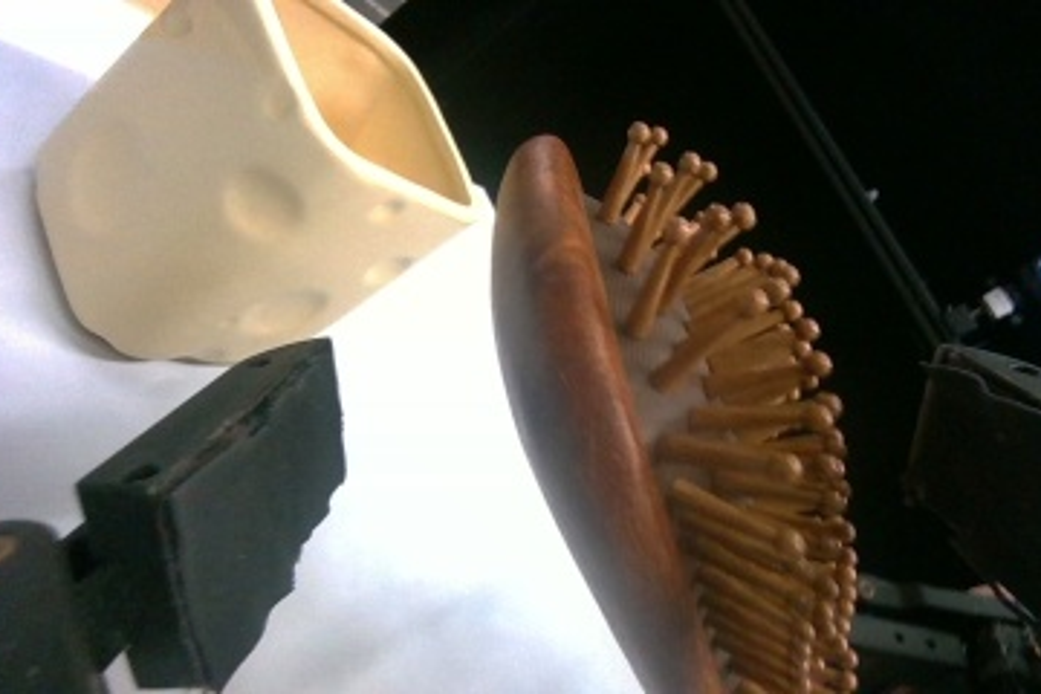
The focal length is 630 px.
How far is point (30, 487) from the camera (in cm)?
16.4
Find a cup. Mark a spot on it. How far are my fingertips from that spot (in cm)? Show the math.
Where the fingertips would meet: pixel (623, 389), depth ≈ 11.4 cm
Cup: pixel (229, 186), depth ≈ 16.3 cm
Ahead = object depth − fingertip depth = 16.3 − 11.4 = 4.9 cm
Right of the fingertips ≈ -9.8 cm
Down from the fingertips ≈ -5.0 cm
Distance = √(ahead² + right² + down²) = √(4.9² + (-9.8)² + (-5.0)²) = 12.0 cm
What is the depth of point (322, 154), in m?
0.157
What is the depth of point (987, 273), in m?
1.023
